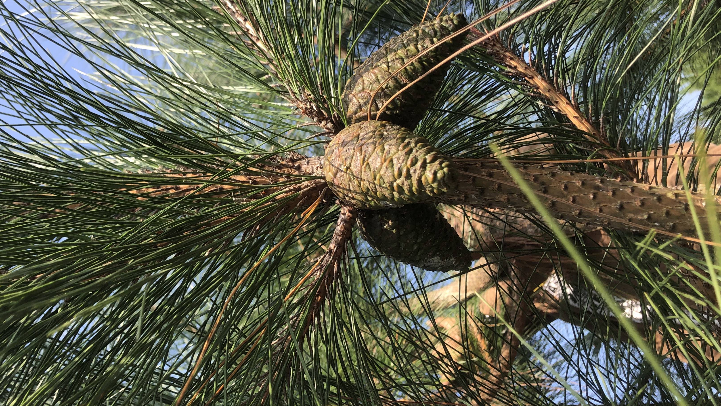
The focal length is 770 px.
Checking: how far is the green pine cone at (x=383, y=166) from my camera right now in inches?
Answer:
about 19.7 in
Checking: how far is the spot at pixel (x=124, y=209) from my camera right now in inches?
Answer:
about 20.8 in
Checking: how far is the spot at pixel (x=283, y=42) from my camera right now in inches?
Answer:
about 24.9 in
